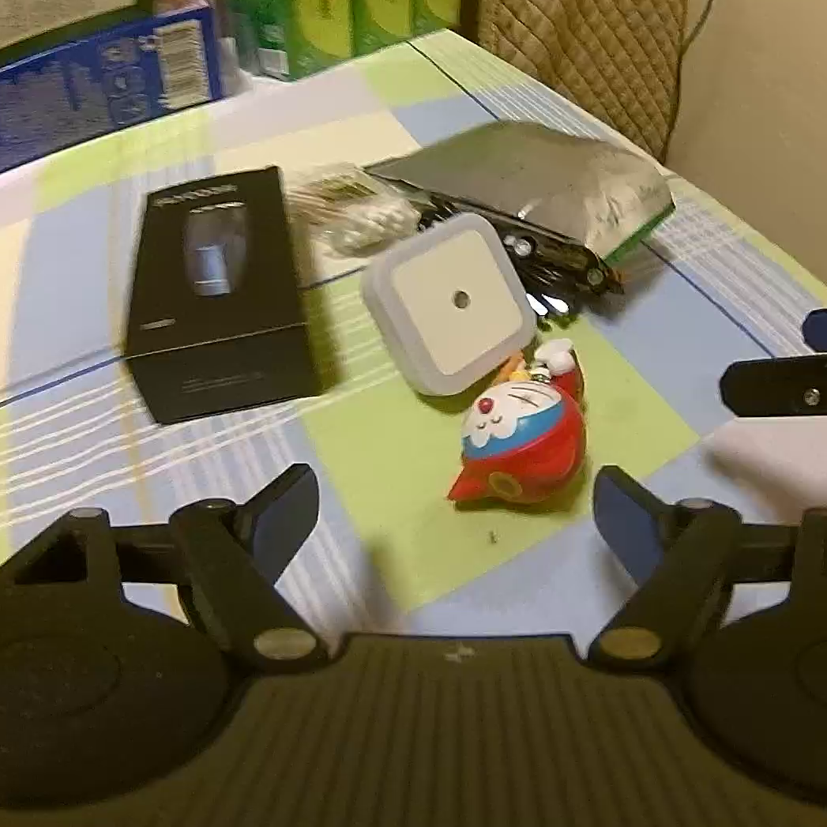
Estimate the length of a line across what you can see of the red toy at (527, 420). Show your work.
Physical size ≈ 4.2 cm
Endpoints: (465, 418), (584, 422)
Apparent size = √((584 - 465)² + (422 - 418)²) = 119 px
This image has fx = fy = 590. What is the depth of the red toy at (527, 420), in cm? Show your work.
Depth = focal length · physical size / apparent size = 590 · 4.2 / 119 = 20.8 cm
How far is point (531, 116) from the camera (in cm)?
45.6
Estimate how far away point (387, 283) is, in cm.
23.0
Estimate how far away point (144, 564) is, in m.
0.080
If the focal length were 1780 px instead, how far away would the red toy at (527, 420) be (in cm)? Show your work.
Depth = focal length · physical size / apparent size = 1780 · 4.2 / 119 = 62.8 cm
